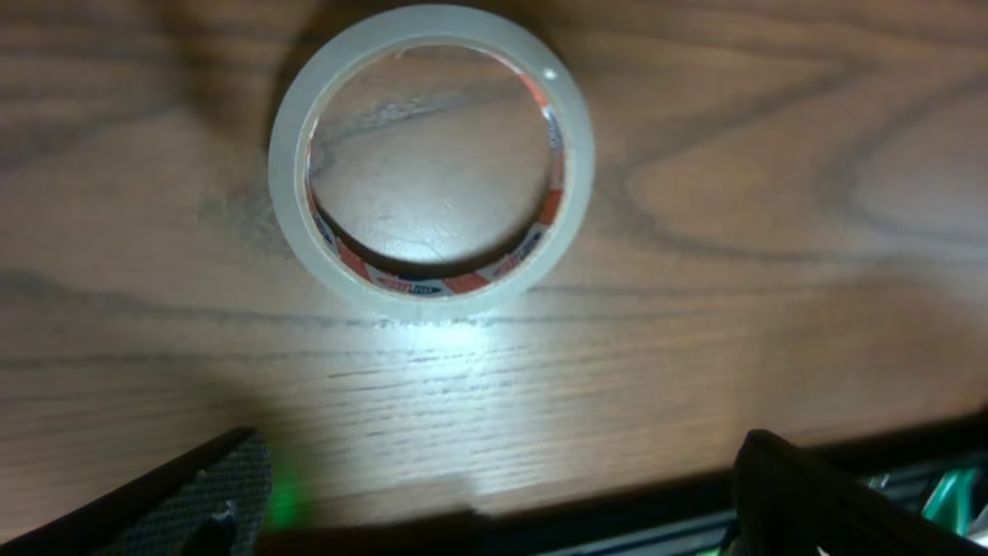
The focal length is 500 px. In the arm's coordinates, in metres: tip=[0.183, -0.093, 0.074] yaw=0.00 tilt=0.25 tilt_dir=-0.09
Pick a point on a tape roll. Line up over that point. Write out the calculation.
Tape roll: pixel (420, 25)
Going straight down, the gripper lands at: (431, 262)
Error right in the image ≈ 0.000 m
Error up in the image ≈ 0.073 m
Image right, in the arm's axes = (cos(yaw), sin(yaw)) = (cos(0.00), sin(0.00)) = (1.000, 0.000)
Image up, in the arm's axes = (-sin(yaw), cos(yaw)) = (0.000, 1.000)
Move = error right * image right + error up * image up = 0.000 * (1.000, 0.000) + 0.073 * (0.000, 1.000) = (0.000, 0.073) m
Target = tip + move = (0.183, -0.093) + (0.000, 0.073) = (0.183, -0.020) m
Length of the move = sqrt(0.000^2 + 0.073^2) = 0.073 m
Lined up to begin with (within 0.02 m)? 0.073 >= 0.02, so no
